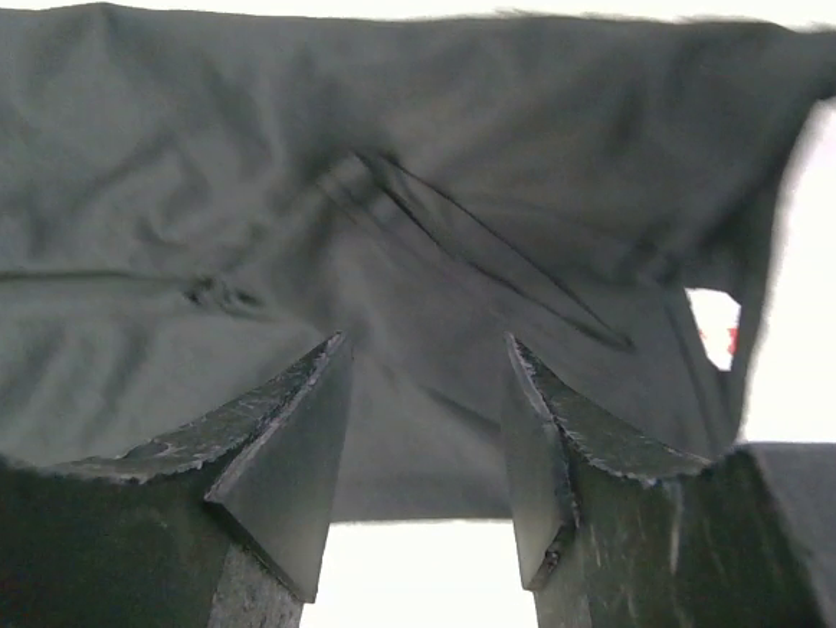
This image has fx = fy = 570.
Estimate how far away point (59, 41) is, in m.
0.194
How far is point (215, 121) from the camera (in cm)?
20.3
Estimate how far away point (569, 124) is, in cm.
20.4
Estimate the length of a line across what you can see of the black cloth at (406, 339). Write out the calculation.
Physical span ~ 21.1 cm
Edge pixels: (402, 518), (415, 22)
Apparent span = sqrt((415 - 402)**2 + (518 - 22)**2) = 496 px
